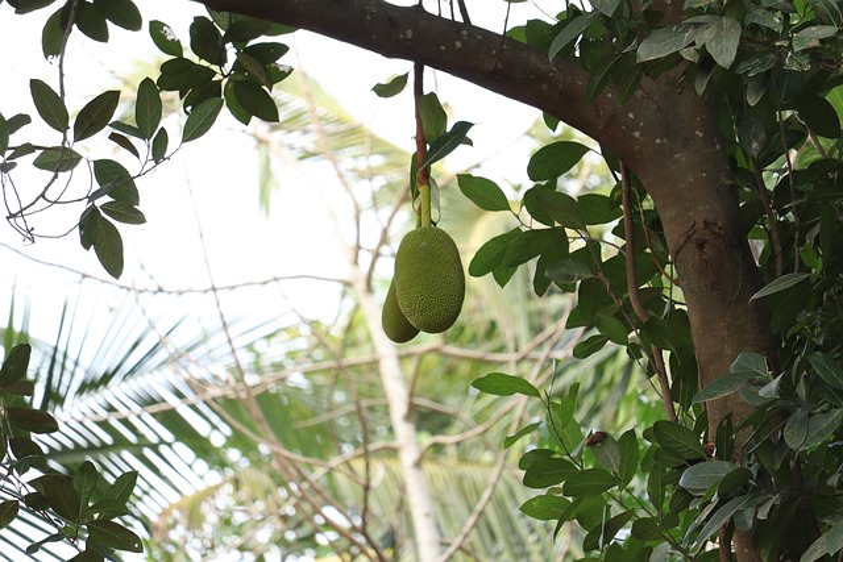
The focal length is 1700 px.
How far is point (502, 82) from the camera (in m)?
2.803
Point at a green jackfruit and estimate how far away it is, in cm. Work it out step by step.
Position in the image: (430, 279)
Opposite edges: (424, 227), (434, 333)
Size in pixels = sqrt((434 - 424)^2 + (333 - 227)^2) = 106 px
Actual size ≈ 18.4 cm
Depth = focal length * actual size / size in pixels = 1700 * 18.4 / 106 = 295.1 cm
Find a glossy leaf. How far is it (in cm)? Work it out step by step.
Position in the image: (505, 384)
Opposite edges: (473, 382), (540, 394)
Size in pixels = sqrt((540 - 473)^2 + (394 - 382)^2) = 68 px
Actual size ≈ 12.6 cm
Depth = focal length * actual size / size in pixels = 1700 * 12.6 / 68 = 315.0 cm
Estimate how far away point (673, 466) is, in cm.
284.4
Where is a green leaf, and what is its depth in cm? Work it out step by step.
Position in the image: (102, 241)
Opposite edges: (86, 209), (119, 278)
Size in pixels = sqrt((119 - 86)^2 + (278 - 209)^2) = 76 px
Actual size ≈ 13.6 cm
Depth = focal length * actual size / size in pixels = 1700 * 13.6 / 76 = 304.2 cm
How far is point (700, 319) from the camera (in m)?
2.819
